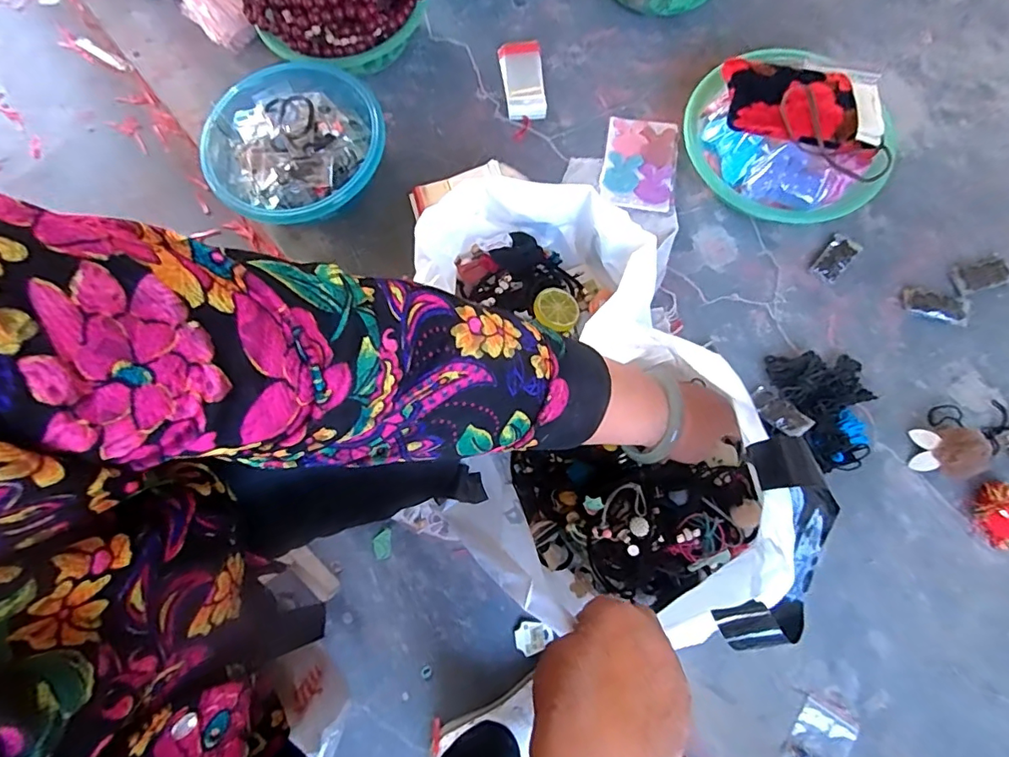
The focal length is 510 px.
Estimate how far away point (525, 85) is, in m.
0.711
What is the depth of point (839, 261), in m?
0.639
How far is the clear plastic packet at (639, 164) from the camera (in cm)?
68.5
